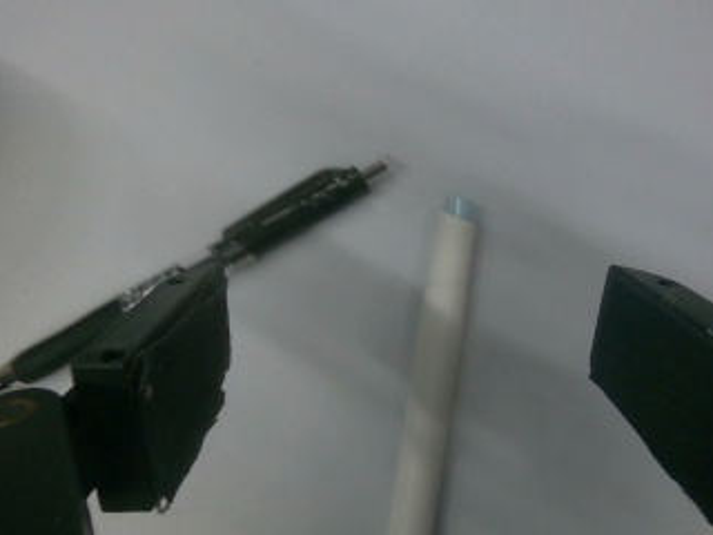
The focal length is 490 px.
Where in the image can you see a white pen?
(435, 357)

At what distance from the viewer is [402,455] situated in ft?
0.475

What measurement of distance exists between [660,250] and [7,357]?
0.706 ft

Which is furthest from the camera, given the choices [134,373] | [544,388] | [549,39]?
[549,39]

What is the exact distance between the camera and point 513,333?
0.491 feet

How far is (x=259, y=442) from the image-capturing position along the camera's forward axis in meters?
0.149

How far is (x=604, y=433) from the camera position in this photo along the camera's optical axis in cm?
14.2

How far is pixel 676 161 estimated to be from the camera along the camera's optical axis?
6.17 inches

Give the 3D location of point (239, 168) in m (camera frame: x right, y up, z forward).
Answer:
(-0.041, 0.034, 0.168)

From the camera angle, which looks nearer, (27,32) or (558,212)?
(558,212)

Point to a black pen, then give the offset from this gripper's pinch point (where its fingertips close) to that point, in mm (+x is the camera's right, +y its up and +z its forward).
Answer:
(226, 246), offset (-52, 13, 43)

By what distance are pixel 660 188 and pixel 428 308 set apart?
0.281ft

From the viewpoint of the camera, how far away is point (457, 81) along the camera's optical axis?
6.65 inches

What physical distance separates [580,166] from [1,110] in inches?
8.25

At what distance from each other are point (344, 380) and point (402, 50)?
117 mm

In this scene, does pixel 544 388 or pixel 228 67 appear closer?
pixel 544 388

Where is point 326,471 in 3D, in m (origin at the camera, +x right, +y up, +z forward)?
(-0.009, -0.062, 0.146)

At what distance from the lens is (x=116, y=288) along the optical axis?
163 mm

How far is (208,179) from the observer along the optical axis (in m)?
0.168
